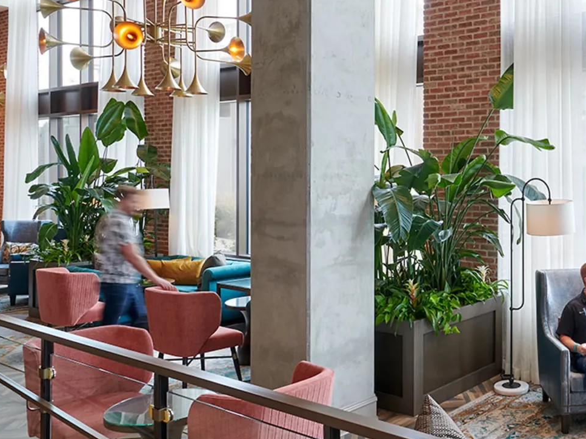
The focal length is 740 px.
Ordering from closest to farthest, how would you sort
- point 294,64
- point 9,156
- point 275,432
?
point 275,432, point 294,64, point 9,156

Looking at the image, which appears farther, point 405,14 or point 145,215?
point 145,215

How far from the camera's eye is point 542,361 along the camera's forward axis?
5129mm

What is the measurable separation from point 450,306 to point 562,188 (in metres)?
1.42

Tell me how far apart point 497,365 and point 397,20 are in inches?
131

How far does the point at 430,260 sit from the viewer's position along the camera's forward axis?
5824 millimetres

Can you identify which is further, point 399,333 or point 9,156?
point 9,156

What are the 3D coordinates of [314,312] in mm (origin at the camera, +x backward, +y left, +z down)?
(-4127, -137, 519)

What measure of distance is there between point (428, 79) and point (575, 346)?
9.97ft

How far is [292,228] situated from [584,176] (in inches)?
111

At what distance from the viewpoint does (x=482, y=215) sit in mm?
6418

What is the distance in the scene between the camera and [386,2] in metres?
7.00

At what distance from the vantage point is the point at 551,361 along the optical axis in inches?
195

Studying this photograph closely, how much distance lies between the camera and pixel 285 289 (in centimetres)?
424

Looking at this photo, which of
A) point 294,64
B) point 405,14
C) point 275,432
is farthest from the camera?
point 405,14

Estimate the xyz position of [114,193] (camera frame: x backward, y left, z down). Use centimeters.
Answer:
(-962, 217, -33)

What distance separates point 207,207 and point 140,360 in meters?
6.92

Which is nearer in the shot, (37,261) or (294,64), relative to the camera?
(294,64)

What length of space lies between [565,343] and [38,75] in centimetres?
1032

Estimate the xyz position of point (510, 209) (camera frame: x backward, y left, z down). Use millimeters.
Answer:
(-6107, -1876, -84)

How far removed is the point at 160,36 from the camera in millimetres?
7411

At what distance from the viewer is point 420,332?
17.0ft

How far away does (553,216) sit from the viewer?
16.8ft
